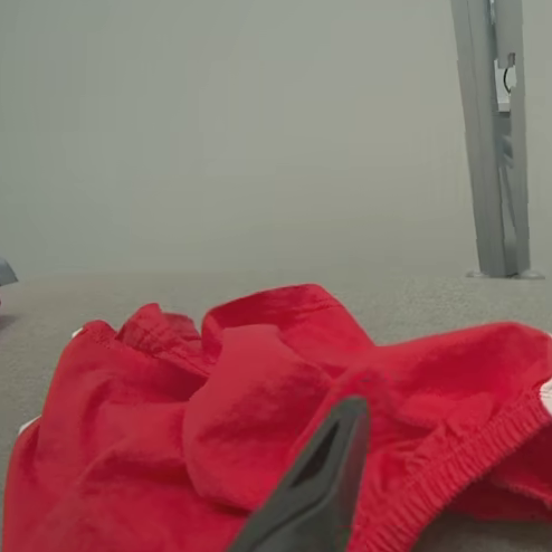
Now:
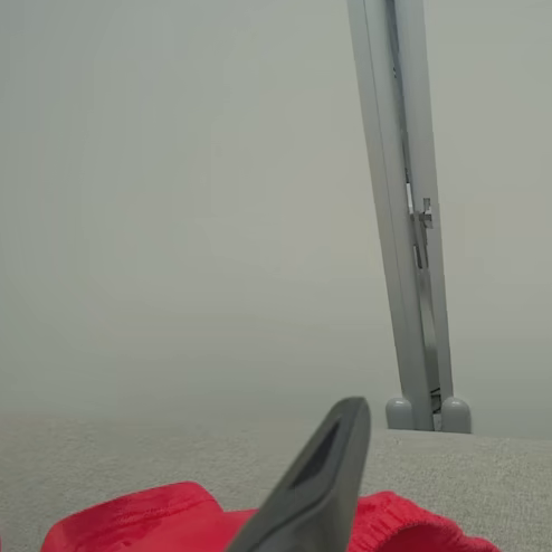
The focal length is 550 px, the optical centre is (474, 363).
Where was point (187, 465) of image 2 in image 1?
hidden
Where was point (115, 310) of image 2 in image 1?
[200, 187]
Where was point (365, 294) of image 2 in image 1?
[445, 162]
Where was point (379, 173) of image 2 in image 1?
[462, 29]
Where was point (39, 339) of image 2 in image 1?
[128, 220]
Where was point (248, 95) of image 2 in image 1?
out of view
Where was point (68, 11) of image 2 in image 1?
out of view
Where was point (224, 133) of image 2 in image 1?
out of view
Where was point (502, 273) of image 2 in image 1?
out of view
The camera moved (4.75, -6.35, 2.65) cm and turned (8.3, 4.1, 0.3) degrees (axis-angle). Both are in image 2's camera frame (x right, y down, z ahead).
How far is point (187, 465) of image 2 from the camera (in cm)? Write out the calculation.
Same point in image 1: hidden, so can't triangulate
Estimated depth ≈ 40.9 cm
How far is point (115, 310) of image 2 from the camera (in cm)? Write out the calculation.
Same point in image 1: (200, 187)
Lens distortion: small
Corrected for the turn = (200, 187) rotated by (-8.3, -4.1, -0.3) degrees = (159, 268)
Parallax in x = 159 − 115 = 44 px
Pixels from centre = 159 − 474 = -315 px
Depth = (focal length × move right − pixels from centre × move ahead) / parallax = (550 × 4.75 − (-315) × 2.65) / 44 = (2612.5 − (-834.75)) / 44 = 3447.25 / 44 = 78.3 cm
